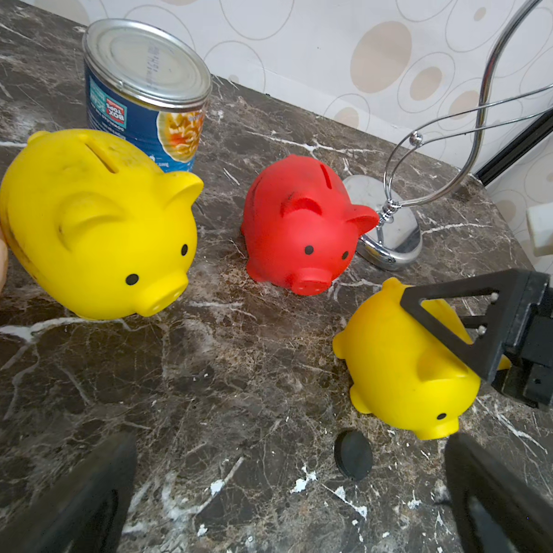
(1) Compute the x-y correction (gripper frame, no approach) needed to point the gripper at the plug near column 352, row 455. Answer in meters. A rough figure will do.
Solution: The sideways and vertical offset from the gripper's axis to the plug near column 352, row 455 is 0.05m to the right and 0.15m down.
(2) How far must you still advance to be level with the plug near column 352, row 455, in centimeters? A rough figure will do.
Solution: Close to 10cm.
